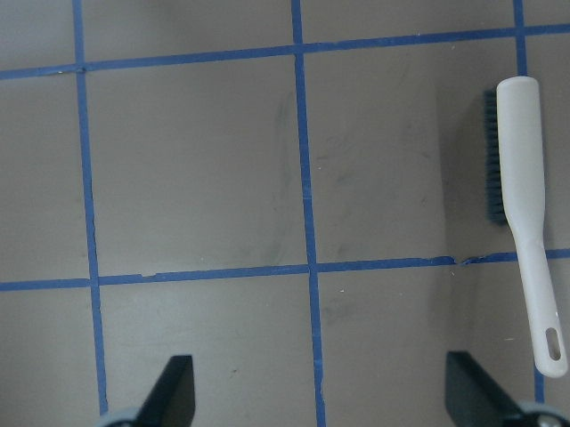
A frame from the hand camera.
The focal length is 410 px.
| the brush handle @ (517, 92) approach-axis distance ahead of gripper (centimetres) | 24.2 |
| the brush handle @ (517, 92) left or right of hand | right |
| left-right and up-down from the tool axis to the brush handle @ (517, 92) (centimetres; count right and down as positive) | 20.6, -15.1 |
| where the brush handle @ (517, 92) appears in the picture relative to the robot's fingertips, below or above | above |
